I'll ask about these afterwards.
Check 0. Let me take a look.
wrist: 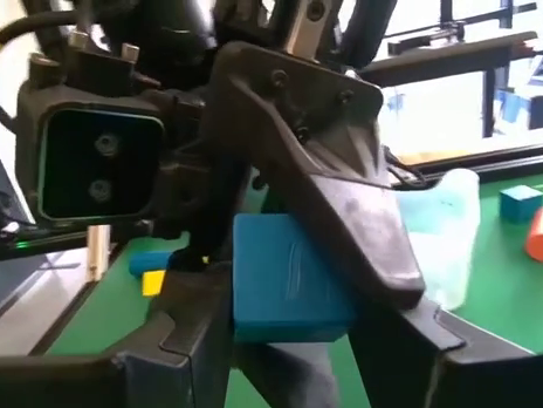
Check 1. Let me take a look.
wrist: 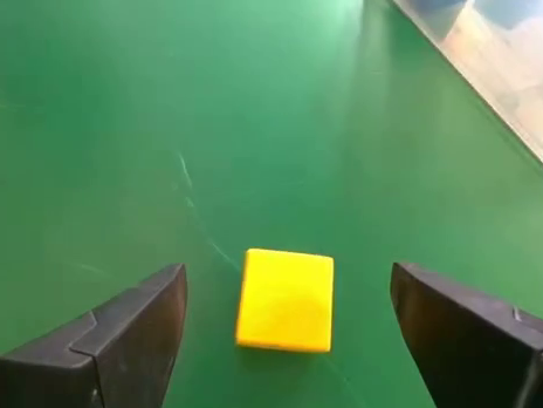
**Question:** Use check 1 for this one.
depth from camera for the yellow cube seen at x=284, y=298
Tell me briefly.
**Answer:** It's about 12.7cm away.

